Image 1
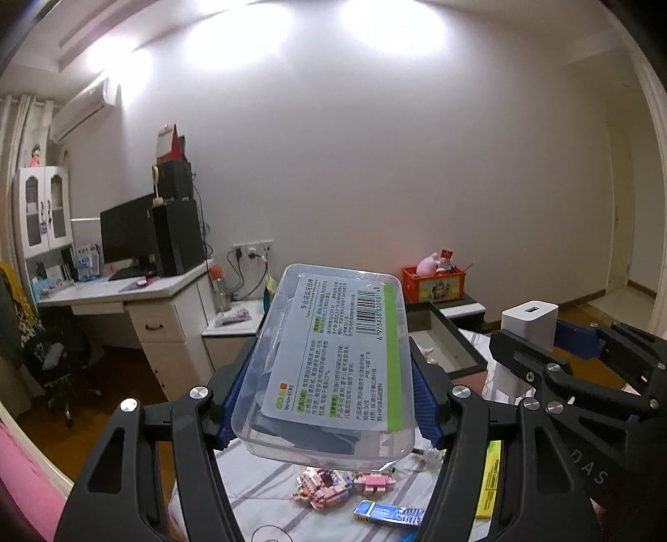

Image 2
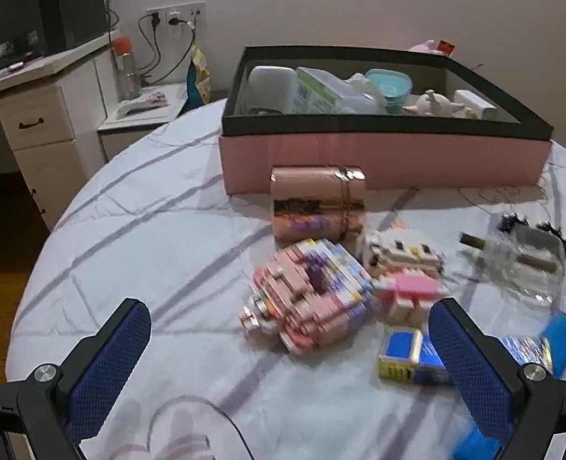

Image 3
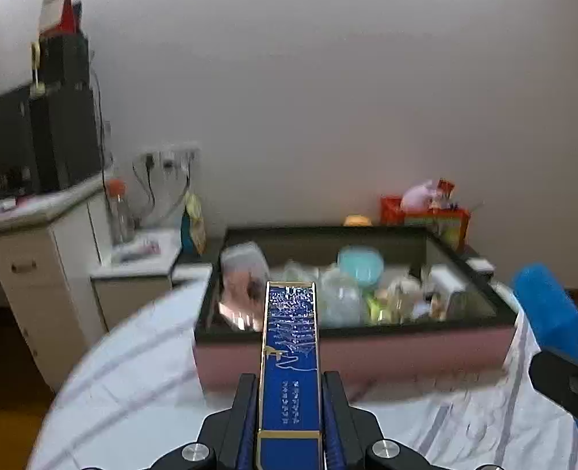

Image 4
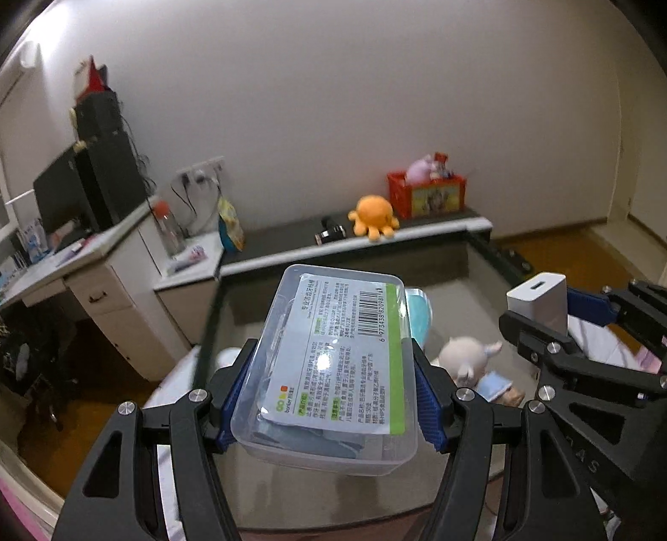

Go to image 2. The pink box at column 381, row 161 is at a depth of 224 millimeters.
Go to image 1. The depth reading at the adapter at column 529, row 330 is 103 millimeters.
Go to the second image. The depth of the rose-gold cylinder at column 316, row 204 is 181 millimeters.
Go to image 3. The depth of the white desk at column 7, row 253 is 855 millimeters.
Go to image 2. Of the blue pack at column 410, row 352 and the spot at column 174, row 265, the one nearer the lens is the blue pack at column 410, row 352.
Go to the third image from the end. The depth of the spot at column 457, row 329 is 87 millimeters.
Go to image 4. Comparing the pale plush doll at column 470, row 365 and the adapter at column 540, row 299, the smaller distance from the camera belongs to the adapter.
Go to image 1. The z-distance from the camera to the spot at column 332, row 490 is 180 millimeters.
